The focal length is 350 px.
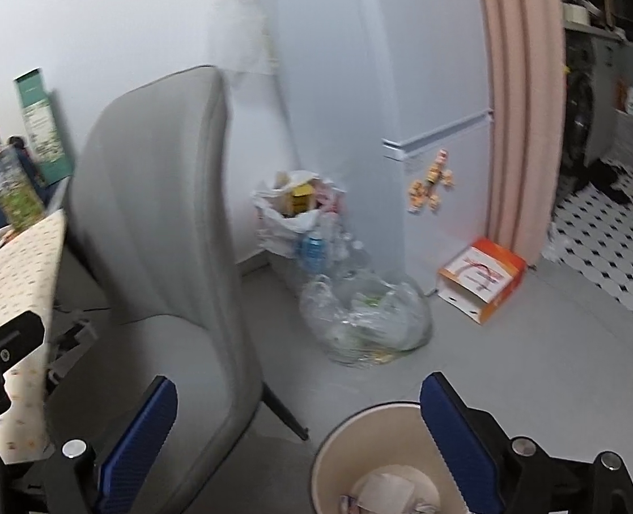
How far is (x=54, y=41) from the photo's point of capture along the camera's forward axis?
2.149 feet

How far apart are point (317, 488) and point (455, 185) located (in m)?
0.879

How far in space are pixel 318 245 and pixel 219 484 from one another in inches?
29.07

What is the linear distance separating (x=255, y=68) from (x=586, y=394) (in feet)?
4.645

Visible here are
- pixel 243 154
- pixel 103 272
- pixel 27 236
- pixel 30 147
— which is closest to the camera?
pixel 27 236

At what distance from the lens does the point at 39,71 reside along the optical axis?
63.0cm

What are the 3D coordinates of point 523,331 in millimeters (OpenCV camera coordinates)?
(675, 226, 965)

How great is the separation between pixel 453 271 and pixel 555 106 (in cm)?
63.4

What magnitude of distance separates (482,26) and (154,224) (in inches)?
39.60

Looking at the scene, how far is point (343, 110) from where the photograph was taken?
2.896ft

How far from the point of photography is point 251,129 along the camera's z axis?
114.3cm

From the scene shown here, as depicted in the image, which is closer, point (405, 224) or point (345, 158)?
point (405, 224)

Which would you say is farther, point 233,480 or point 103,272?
point 233,480

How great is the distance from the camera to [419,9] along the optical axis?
631 mm

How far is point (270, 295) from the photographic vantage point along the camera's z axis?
1313 mm

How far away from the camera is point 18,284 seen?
0.362 meters

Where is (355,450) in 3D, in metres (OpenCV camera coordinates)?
(0.067, 0.316, 0.507)

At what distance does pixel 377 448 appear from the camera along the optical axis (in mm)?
536

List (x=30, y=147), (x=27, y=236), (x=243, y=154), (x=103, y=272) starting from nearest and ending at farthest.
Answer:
(x=27, y=236) → (x=103, y=272) → (x=30, y=147) → (x=243, y=154)

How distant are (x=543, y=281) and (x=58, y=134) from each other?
1682mm

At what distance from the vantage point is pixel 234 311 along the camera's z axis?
436mm

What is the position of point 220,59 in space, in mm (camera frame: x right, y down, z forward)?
(-292, -628, 943)

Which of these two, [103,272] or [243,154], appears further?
[243,154]
